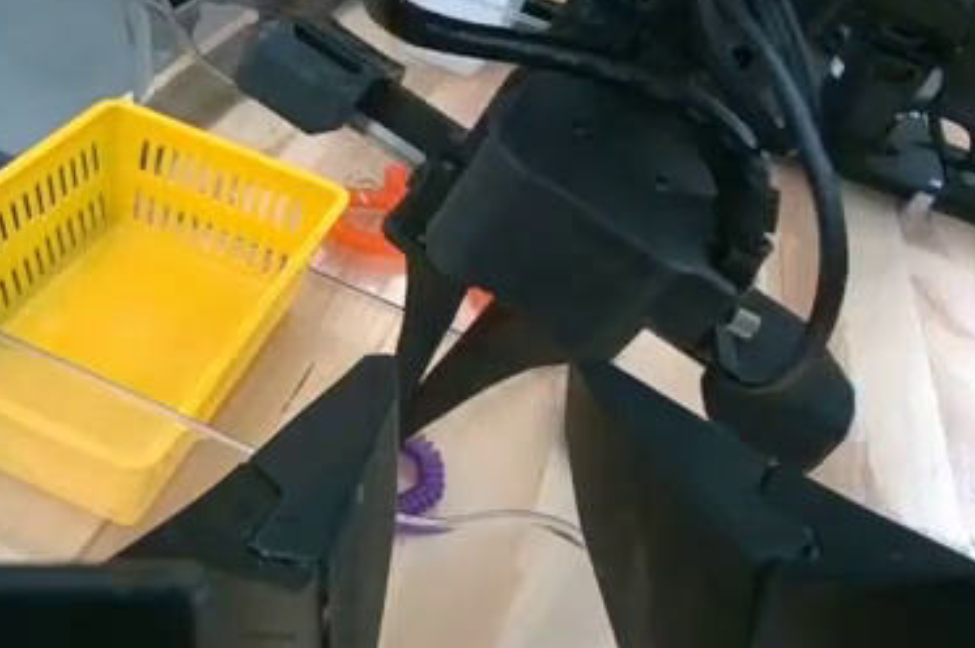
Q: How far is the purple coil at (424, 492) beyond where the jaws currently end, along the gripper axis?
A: 170 mm.
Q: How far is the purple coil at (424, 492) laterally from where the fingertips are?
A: For the purple coil at (424, 492): 6 mm to the left.
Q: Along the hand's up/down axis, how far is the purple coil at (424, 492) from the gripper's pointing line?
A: Just 137 mm down.
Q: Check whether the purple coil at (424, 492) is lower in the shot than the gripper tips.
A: Yes.
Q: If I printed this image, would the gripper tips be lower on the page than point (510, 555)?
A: No.
